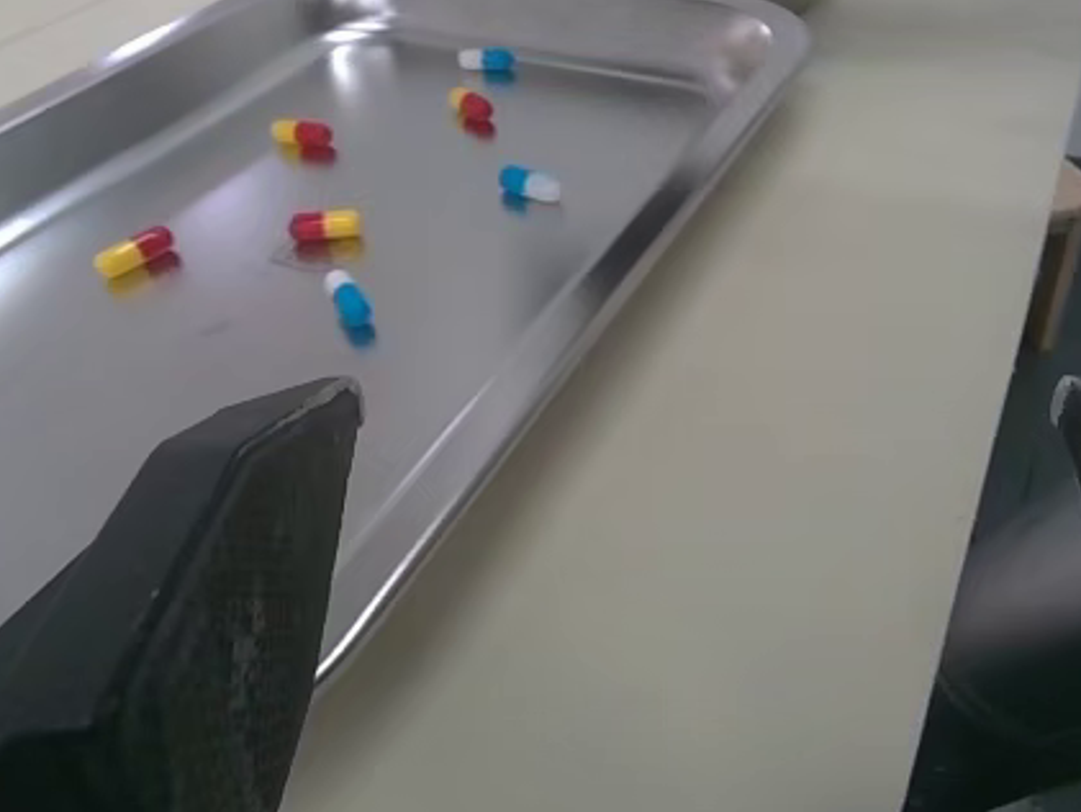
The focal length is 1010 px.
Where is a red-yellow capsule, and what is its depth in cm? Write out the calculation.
Position in the image: (150, 242)
Endpoints: (97, 271), (171, 234)
Span in the image = √((171 - 97)² + (271 - 234)²) = 83 px
Real span ≈ 2.0 cm
Distance = focal length · real span / span in the image = 1010 · 2.0 / 83 = 24.3 cm
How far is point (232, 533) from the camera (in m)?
0.070
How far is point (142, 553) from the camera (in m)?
0.066
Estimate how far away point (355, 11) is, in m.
0.386
